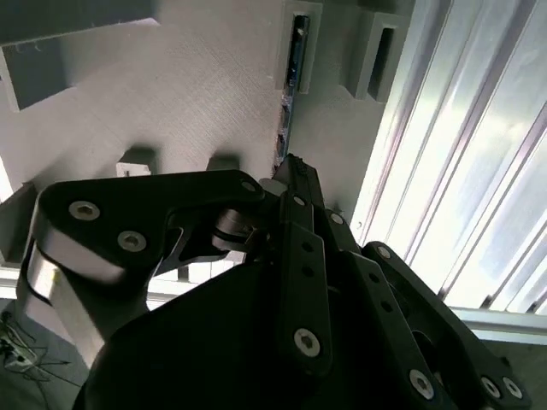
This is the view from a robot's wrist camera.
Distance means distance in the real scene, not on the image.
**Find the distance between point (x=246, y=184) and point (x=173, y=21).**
91 mm

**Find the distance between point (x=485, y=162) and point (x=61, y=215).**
215 mm

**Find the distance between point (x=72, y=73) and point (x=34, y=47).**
24 mm

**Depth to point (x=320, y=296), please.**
About 80 mm from the camera.

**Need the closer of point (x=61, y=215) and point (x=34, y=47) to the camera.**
The nearer one is point (x=61, y=215).

